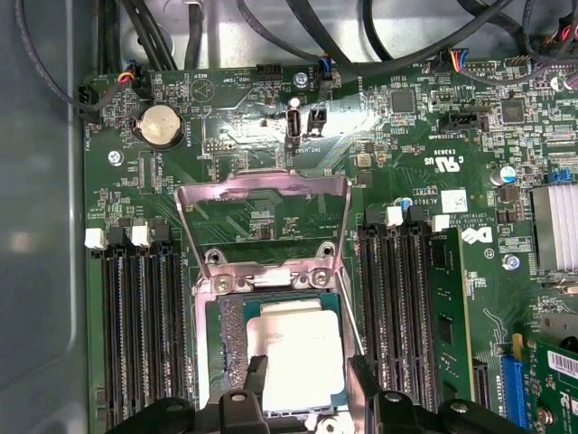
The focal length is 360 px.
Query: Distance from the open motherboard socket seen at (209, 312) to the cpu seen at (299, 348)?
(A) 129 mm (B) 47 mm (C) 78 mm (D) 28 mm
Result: B
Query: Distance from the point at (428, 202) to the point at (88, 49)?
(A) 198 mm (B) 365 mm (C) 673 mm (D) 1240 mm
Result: A
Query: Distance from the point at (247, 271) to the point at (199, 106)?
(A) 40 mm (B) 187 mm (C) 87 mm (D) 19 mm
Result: C
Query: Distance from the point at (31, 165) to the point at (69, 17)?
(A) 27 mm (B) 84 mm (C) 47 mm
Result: B
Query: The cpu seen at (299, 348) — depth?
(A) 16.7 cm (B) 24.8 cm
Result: A
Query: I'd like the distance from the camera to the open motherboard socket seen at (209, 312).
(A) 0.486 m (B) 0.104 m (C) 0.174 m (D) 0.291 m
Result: C
